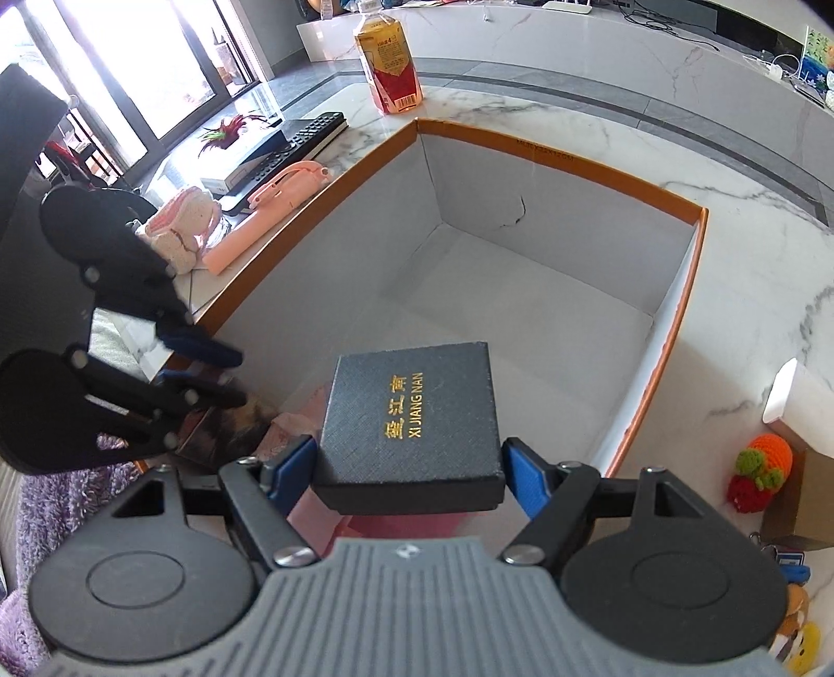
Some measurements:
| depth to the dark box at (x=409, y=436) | 13 cm |
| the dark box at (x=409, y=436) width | 6 cm |
